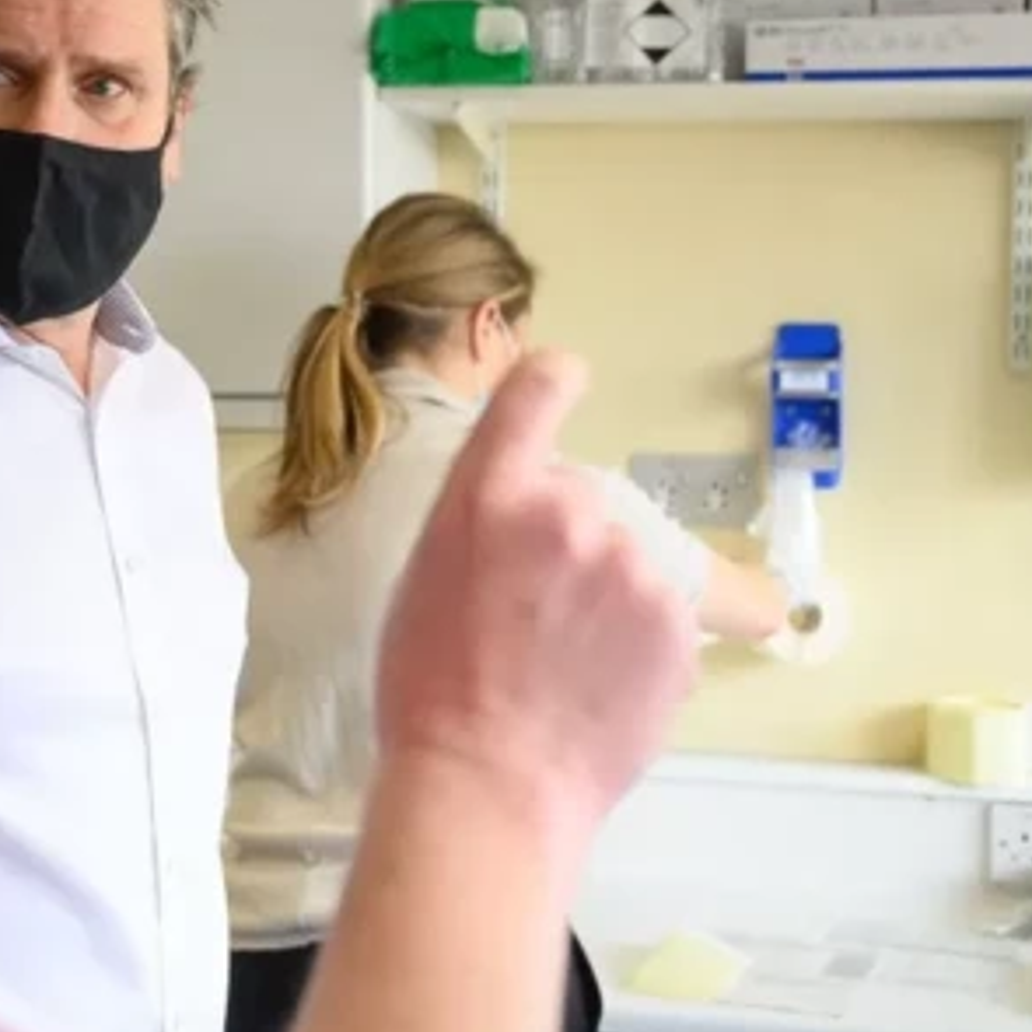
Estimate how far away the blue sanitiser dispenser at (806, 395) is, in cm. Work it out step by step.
Endpoints: (819, 321), (819, 490)
Real size: about 20.7 cm
Apparent size = 490 - 321 = 169 px
Focal length: about 2220 px
Distance = focal length * real size / apparent size = 2220 * 20.7 / 169 = 271.9 cm
